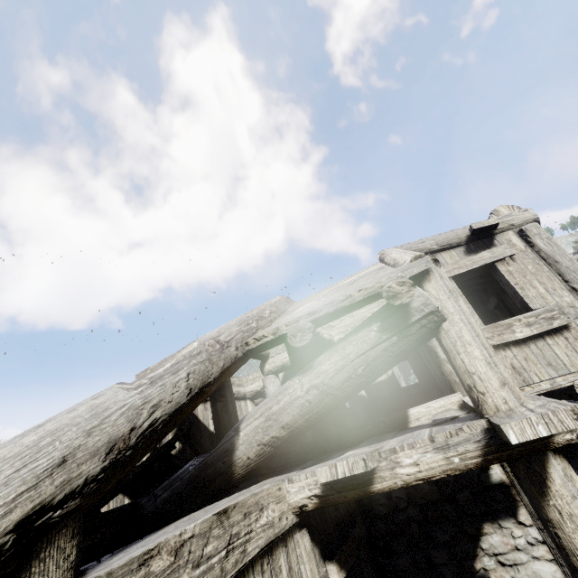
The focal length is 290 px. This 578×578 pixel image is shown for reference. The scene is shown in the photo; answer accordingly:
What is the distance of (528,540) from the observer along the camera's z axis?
12.3 feet

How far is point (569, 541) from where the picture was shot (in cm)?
215

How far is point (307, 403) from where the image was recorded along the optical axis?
3170 millimetres

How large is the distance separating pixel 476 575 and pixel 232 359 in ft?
14.4

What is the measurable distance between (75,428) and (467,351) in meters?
3.16

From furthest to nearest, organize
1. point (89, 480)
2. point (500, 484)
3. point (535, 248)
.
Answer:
point (535, 248) → point (500, 484) → point (89, 480)

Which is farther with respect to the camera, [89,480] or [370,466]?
[370,466]

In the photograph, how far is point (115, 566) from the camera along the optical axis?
4.77 feet

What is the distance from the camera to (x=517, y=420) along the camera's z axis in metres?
2.01

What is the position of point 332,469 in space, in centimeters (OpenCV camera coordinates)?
(39, 161, 258)

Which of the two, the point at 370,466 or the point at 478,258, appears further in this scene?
the point at 478,258

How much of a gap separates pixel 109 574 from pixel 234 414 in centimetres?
498

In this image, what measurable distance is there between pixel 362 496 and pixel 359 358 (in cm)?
129

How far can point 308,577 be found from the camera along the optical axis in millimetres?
2752

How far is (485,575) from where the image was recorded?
379 centimetres

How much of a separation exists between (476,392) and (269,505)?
2.21 metres

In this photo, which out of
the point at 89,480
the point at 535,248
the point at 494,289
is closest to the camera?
the point at 89,480

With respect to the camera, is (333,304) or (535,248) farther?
(535,248)

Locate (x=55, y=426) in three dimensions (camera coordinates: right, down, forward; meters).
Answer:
(-1.27, 0.75, 1.57)

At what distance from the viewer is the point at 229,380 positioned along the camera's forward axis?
662 centimetres

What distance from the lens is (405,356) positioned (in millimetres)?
3096

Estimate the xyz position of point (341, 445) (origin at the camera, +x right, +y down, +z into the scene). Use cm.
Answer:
(91, 270, 499)

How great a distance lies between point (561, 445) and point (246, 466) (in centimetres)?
296
